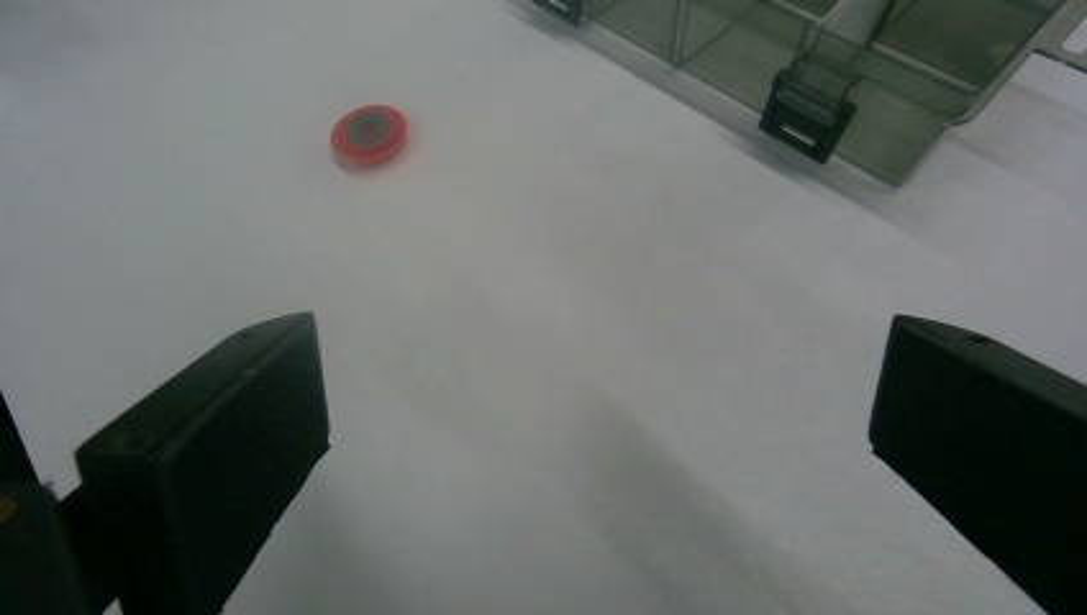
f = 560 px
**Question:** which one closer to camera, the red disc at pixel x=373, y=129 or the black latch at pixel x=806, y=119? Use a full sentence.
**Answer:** Between the red disc at pixel x=373, y=129 and the black latch at pixel x=806, y=119, the one that comes first in depth is the black latch.

